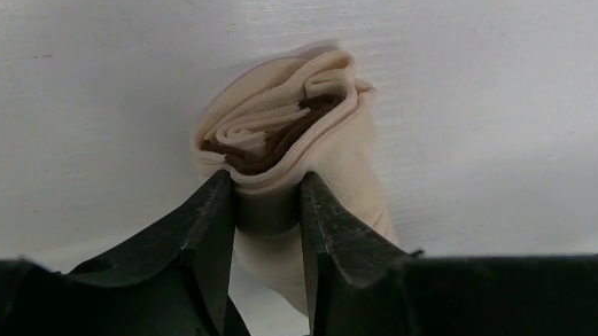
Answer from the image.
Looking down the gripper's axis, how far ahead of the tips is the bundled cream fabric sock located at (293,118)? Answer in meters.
That'd be 0.019m.
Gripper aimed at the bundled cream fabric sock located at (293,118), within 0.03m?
yes
